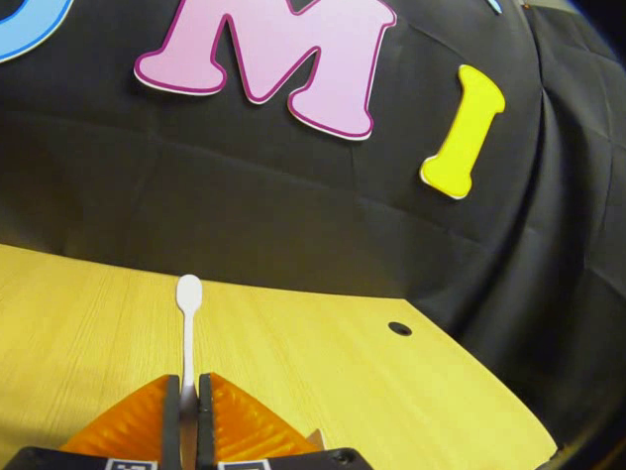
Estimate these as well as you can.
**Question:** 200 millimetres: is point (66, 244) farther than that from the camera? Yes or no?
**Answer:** Yes.

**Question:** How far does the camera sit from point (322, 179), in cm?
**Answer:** 49.1 centimetres.

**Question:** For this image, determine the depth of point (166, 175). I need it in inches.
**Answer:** 15.7 inches.

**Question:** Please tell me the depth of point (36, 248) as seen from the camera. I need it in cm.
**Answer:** 36.6 centimetres.

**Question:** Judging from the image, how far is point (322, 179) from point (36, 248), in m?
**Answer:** 0.485 metres.

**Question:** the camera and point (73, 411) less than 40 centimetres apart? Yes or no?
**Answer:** Yes.

